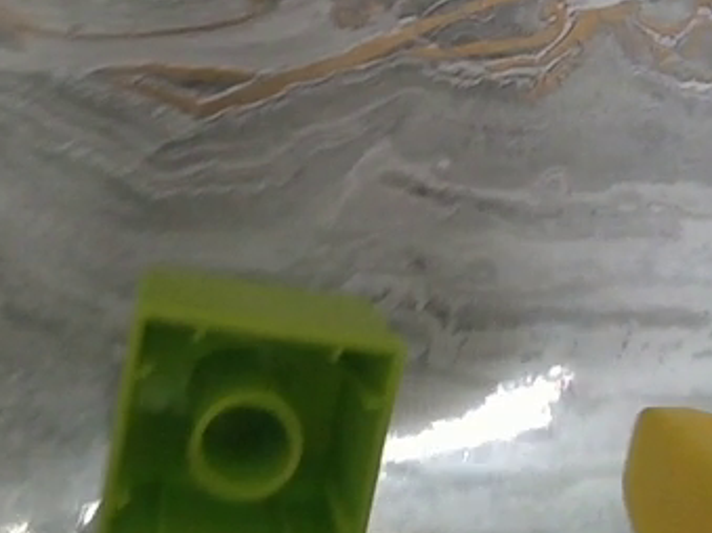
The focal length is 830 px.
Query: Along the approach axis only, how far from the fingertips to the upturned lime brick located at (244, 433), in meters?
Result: Approximately 0.009 meters.
